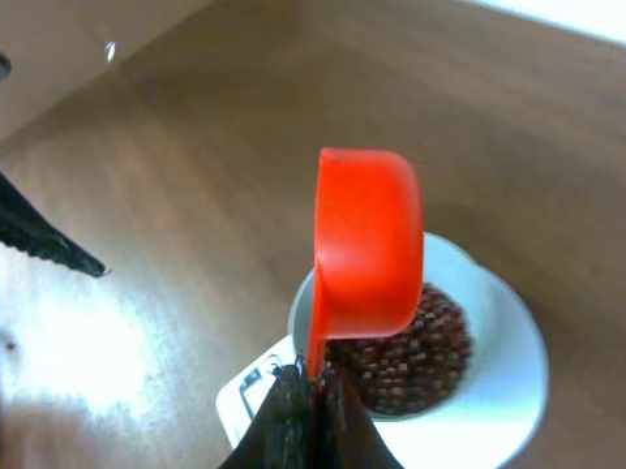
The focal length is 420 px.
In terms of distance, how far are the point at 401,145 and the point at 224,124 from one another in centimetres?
25.8

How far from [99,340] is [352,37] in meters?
0.504

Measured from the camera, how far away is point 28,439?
15.35 inches

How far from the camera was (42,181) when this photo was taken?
2.158 ft

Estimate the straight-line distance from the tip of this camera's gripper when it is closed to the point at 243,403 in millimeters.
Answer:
249

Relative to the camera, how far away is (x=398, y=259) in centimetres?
10.3

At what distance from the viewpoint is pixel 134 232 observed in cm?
50.9

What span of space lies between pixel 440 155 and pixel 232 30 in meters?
0.503

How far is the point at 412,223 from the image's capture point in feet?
0.353

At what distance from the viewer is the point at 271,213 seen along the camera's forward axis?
45.0cm

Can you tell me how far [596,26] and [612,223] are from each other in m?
0.247

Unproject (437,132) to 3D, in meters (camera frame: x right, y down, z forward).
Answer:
(0.130, -0.107, 0.439)

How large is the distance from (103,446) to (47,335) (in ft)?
0.539

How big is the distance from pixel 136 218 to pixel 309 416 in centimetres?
50.3

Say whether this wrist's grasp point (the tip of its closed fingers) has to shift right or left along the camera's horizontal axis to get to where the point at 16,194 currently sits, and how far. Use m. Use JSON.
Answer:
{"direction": "left", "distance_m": 0.129}

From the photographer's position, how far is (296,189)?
459 millimetres

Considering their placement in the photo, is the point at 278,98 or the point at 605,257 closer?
the point at 605,257

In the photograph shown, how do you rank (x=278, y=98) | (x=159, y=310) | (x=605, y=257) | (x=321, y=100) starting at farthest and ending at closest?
(x=278, y=98) → (x=321, y=100) → (x=159, y=310) → (x=605, y=257)

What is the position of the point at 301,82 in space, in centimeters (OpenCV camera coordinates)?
(-1.5, -20.6, 57.4)

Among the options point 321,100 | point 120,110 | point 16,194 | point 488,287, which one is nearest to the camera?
point 16,194

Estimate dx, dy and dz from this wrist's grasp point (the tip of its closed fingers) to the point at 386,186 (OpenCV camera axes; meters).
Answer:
(0.018, -0.047, 0.014)

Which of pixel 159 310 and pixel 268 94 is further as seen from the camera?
pixel 268 94

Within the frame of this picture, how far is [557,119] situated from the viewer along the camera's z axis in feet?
1.299

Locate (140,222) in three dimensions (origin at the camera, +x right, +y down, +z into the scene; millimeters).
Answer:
(-210, -15, 517)

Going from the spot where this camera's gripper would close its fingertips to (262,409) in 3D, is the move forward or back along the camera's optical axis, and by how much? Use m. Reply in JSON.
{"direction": "back", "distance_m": 0.023}

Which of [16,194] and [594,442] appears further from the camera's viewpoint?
[594,442]

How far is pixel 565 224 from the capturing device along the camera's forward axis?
0.333 meters
